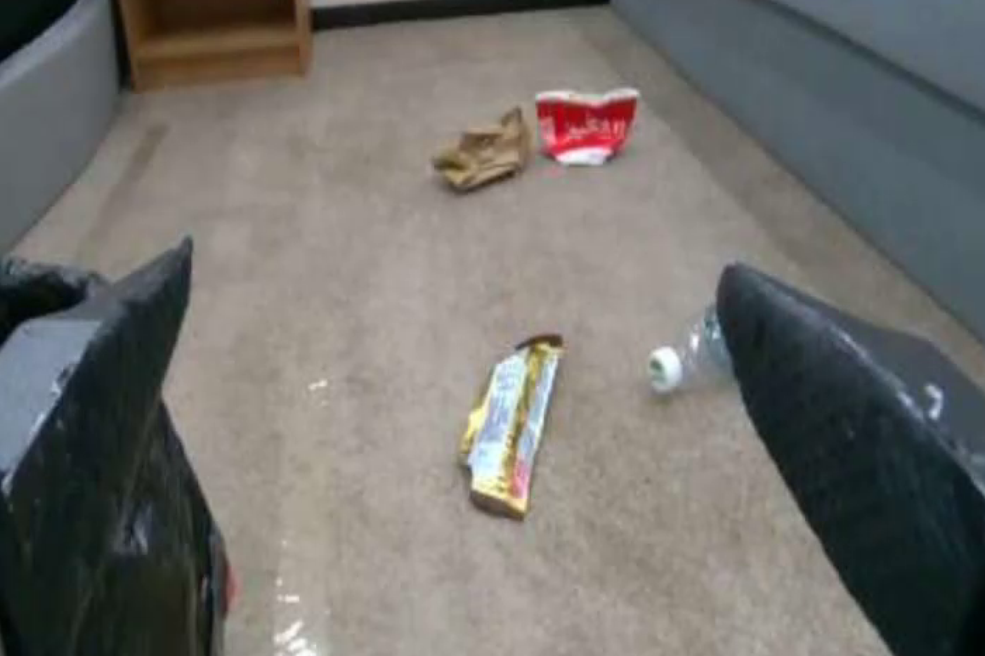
grip width for the gold snack wrapper (m): 0.07
the gold snack wrapper depth estimate (m): 0.66
the gold snack wrapper maximum length (m): 0.18
the bottle camera range (m): 0.72
the gold snack wrapper at x=500, y=441 to the bottle at x=697, y=364 straight line (m): 0.23
